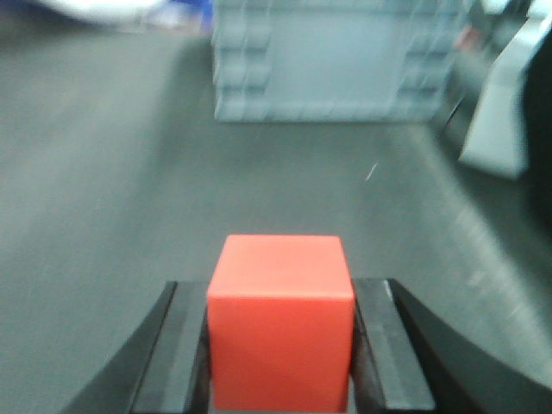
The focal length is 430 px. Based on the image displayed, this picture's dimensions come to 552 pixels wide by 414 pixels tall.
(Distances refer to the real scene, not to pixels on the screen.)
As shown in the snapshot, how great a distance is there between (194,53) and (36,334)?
0.75 meters

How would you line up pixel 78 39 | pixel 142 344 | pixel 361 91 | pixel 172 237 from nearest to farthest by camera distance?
pixel 142 344 < pixel 172 237 < pixel 361 91 < pixel 78 39

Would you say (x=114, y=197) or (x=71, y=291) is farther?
(x=114, y=197)

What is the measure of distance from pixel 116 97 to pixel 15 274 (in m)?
0.43

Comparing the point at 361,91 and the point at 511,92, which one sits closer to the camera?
the point at 511,92

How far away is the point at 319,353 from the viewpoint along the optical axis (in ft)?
0.32

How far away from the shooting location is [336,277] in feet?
0.34

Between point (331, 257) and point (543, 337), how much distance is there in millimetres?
370

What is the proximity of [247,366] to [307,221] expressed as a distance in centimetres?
41.2

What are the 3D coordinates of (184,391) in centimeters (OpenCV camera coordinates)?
(-1.6, 3.4, 7.4)

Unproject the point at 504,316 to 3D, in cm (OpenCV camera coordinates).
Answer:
(21.3, 11.6, 40.3)

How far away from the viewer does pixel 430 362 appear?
7.9cm

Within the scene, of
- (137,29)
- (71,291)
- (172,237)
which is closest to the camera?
(71,291)

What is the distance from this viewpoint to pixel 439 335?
0.278 feet

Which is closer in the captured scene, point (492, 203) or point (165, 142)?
point (492, 203)

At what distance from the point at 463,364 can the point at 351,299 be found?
28mm

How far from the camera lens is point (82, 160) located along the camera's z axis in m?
0.60

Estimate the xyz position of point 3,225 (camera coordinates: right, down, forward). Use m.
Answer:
(-0.305, 0.037, 0.480)

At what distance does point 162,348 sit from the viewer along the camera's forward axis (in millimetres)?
85

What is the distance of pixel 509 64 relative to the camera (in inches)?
21.86

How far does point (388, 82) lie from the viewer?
0.72 m

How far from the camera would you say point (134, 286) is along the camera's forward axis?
415 mm

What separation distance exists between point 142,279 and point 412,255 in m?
0.28
